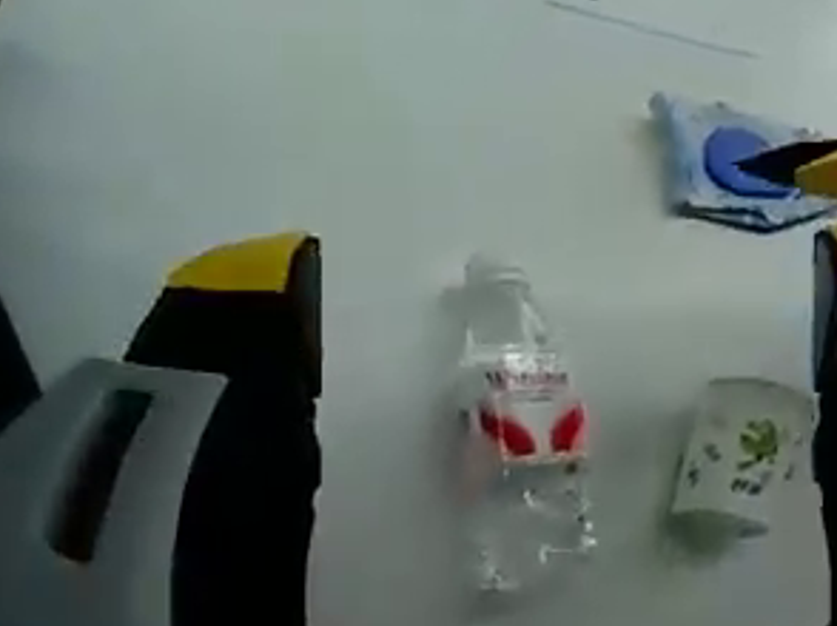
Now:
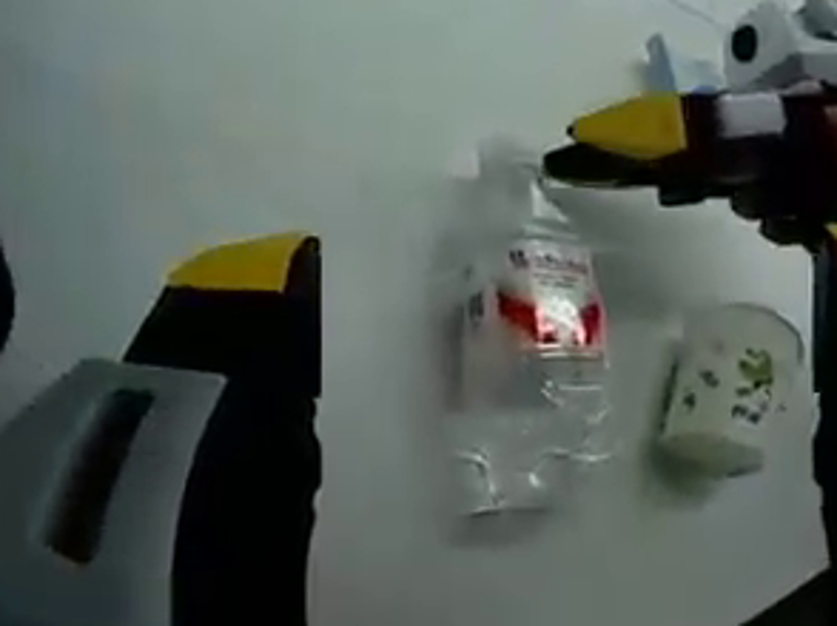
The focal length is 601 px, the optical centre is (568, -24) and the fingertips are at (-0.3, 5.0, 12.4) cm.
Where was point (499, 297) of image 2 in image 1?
[482, 415]
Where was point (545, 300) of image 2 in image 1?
[523, 416]
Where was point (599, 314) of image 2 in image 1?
[581, 418]
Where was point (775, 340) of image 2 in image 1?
[779, 407]
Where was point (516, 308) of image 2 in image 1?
[497, 426]
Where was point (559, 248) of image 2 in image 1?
[536, 362]
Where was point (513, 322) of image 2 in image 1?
[495, 439]
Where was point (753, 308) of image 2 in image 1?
[752, 382]
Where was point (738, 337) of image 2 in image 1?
[739, 411]
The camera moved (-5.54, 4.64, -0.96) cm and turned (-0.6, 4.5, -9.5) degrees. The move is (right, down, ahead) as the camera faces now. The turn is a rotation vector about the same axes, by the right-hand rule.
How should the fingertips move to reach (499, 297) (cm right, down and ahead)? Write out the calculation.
Same point in image 1: (482, 415)
Lens distortion: too large to triangulate
Estimated depth ≈ 20.6 cm
Right of the camera ≈ -2.6 cm
Down from the camera ≈ 12.3 cm
Offset = (right, down, depth) - fingertips = (-2.6, 12.3, 20.6) - (-0.3, 5.0, 12.4) = (-2.3, 7.3, 8.2) cm
If I closed now, would that point be between the fingertips? no
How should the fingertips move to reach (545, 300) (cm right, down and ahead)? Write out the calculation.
Same point in image 1: (523, 416)
Lens distortion: too large to triangulate
Estimated depth ≈ 20.6 cm
Right of the camera ≈ -0.9 cm
Down from the camera ≈ 12.4 cm
Offset = (right, down, depth) - fingertips = (-0.9, 12.4, 20.6) - (-0.3, 5.0, 12.4) = (-0.6, 7.4, 8.2) cm
If I closed now, would that point be between the fingertips? no
